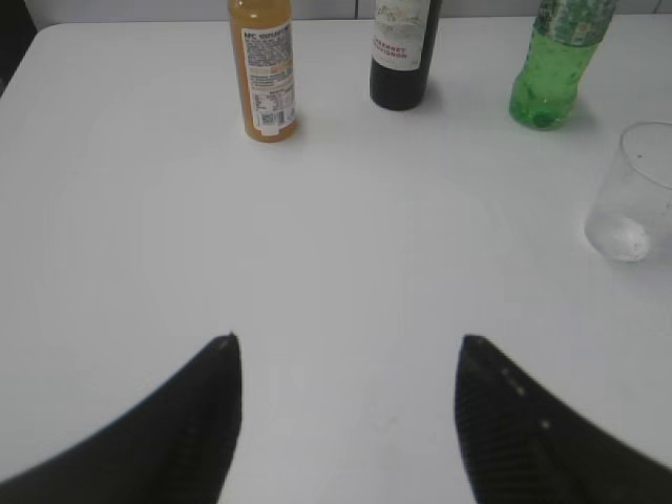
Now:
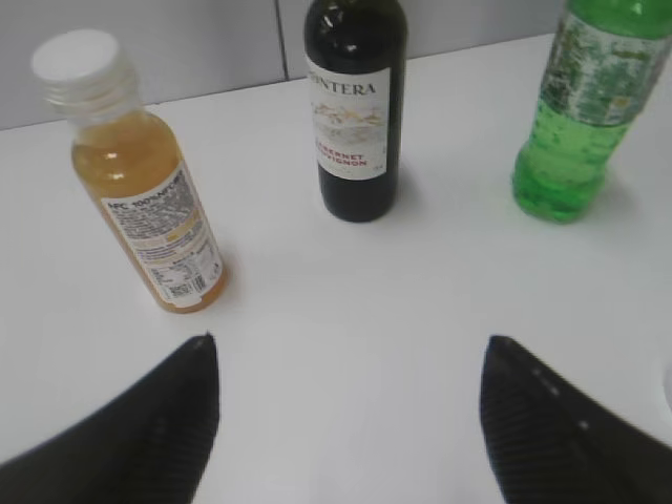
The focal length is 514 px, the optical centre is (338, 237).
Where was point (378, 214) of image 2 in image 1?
[408, 106]
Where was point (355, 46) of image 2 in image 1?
out of view
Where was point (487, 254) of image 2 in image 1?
[482, 143]
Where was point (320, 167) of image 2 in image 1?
[373, 61]
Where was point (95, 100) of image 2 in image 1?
out of view
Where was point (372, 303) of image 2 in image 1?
[394, 157]
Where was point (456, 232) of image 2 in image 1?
[463, 127]
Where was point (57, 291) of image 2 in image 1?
[180, 116]
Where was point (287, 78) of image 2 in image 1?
[356, 17]
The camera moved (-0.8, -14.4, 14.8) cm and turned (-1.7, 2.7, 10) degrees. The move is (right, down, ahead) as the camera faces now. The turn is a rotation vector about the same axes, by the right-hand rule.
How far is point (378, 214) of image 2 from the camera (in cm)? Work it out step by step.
Match in image 1: (408, 106)
Lens distortion: small
Without the rotation = (408, 106) rotated by (1.7, -2.7, -10) degrees = (359, 82)
Disparity in y = 82 - 214 = -132 px
Pixels from centre = 82 - 237 = -155 px
Depth = (focal length * move down - pixels from centre * move ahead) / disparity = (514 * (-14.4) - (-155) * 14.8) / (-132) = (-7401.6 - (-2294)) / (-132) = -5107.6 / (-132) = 38.7 cm
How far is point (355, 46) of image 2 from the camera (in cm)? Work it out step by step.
Match in image 1: out of view, so can't triangulate
Depth by eye ~ 27.1 cm
